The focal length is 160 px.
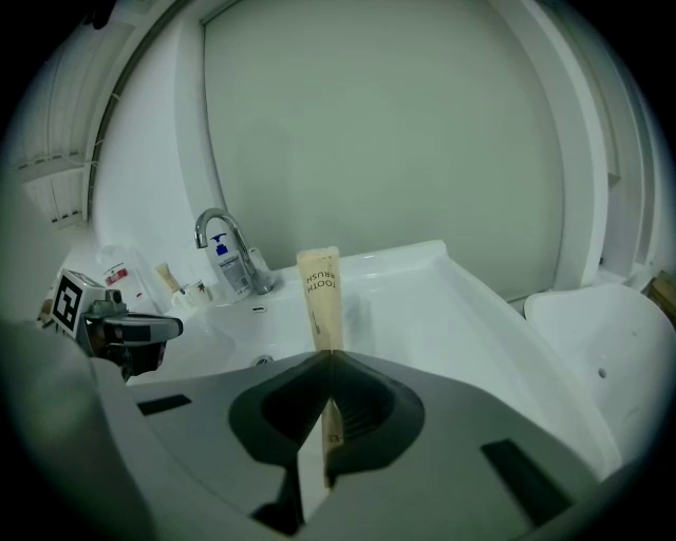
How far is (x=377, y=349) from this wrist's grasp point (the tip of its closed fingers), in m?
0.13

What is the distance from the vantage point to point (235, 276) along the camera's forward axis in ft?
1.34

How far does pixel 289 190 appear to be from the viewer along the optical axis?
51.2 cm

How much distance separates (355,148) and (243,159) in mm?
420

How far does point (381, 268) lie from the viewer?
1.327ft

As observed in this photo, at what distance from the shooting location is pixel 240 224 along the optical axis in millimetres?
595

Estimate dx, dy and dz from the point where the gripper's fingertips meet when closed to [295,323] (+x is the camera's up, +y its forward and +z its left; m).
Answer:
(-0.084, 0.284, 0.100)

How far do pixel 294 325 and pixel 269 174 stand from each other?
516 millimetres

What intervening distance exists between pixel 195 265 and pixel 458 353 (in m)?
0.82

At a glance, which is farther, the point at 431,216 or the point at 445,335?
the point at 431,216

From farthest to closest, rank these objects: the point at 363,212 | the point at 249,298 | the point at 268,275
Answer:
the point at 363,212 > the point at 249,298 > the point at 268,275

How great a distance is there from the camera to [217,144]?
0.47m

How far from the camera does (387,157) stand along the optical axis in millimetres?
423

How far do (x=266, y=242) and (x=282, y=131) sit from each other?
41.7 centimetres

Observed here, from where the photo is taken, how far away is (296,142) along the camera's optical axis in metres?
0.44

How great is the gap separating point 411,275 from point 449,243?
10.89 inches

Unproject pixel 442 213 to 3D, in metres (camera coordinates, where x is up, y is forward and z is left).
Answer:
(0.188, 0.457, -0.349)

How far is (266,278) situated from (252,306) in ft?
0.35

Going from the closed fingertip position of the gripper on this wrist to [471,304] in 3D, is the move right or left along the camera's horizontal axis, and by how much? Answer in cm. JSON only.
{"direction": "right", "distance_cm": 22.4}

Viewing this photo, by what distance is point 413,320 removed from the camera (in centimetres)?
23.3

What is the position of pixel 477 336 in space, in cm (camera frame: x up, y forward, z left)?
(-8.6, 15.9, -18.4)

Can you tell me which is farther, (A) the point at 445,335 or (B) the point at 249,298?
(B) the point at 249,298

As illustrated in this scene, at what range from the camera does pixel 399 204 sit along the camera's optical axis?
473mm

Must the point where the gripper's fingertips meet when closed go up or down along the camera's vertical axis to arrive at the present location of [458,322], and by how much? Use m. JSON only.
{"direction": "down", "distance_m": 0.023}

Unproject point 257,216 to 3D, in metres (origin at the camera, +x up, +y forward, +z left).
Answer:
(0.213, 0.569, 0.312)

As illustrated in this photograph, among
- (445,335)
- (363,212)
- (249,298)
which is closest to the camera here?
(445,335)
